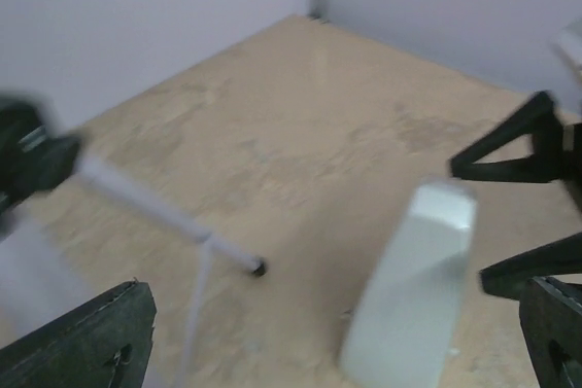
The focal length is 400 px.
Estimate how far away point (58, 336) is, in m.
0.07
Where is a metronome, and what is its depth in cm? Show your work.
Position in the image: (412, 303)
Opposite edges: (371, 276), (459, 305)
Apparent span = √((459 - 371)² + (305 - 276)²) = 93 px
True span ≈ 6.0 cm
Depth = focal length · true span / apparent span = 400 · 6.0 / 93 = 25.8 cm
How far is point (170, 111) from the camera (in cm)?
61.9
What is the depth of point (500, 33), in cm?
71.2
